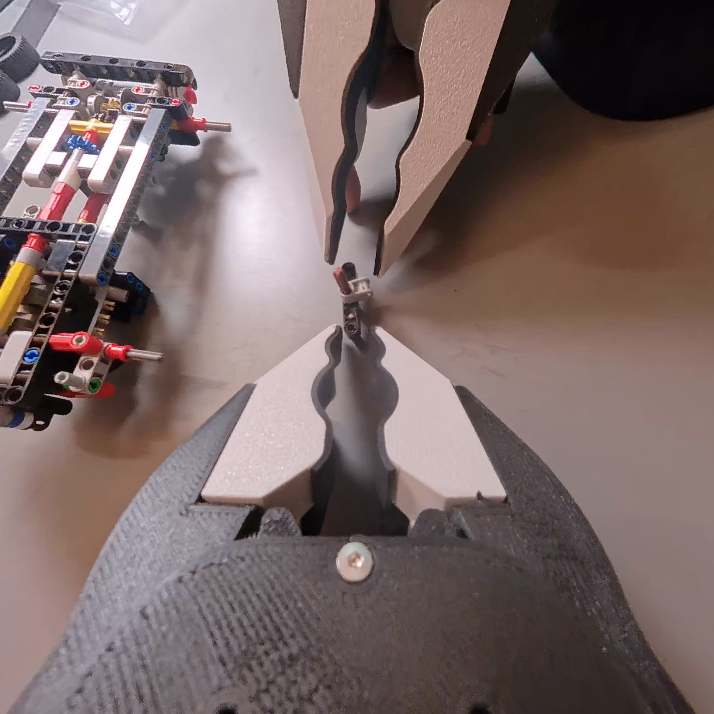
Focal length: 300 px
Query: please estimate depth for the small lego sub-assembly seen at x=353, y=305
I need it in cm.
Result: 14.6
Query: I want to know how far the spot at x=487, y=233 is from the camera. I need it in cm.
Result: 16.3
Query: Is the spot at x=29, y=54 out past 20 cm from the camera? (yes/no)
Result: yes
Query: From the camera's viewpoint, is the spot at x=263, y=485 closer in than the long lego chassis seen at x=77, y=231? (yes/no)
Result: yes
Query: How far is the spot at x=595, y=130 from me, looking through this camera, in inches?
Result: 6.7
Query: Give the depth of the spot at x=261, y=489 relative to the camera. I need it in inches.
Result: 2.6
